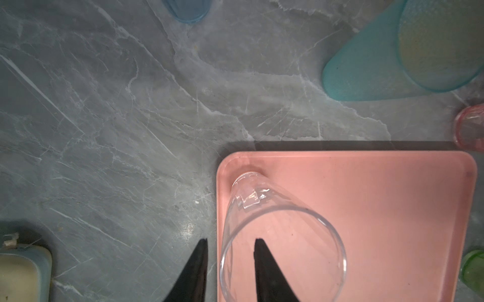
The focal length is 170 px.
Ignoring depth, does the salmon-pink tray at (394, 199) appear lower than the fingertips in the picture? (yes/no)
No.
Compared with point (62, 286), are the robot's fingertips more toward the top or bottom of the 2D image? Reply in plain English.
The robot's fingertips are nearer the top of the 2D image than point (62, 286).
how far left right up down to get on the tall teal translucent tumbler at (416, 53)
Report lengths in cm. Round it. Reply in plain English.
Needs 13 cm to the right and 9 cm up to point at the tall teal translucent tumbler at (416, 53).
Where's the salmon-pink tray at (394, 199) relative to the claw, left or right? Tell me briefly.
Right, judging by the image.
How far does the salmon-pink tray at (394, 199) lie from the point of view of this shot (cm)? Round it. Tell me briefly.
Estimated at 26 cm.
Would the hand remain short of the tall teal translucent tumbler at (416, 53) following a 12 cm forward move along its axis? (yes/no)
No
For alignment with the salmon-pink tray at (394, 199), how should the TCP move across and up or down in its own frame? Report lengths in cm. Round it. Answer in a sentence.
To center the salmon-pink tray at (394, 199) on the tool axis, the gripper moves 24 cm to the right and 9 cm down.
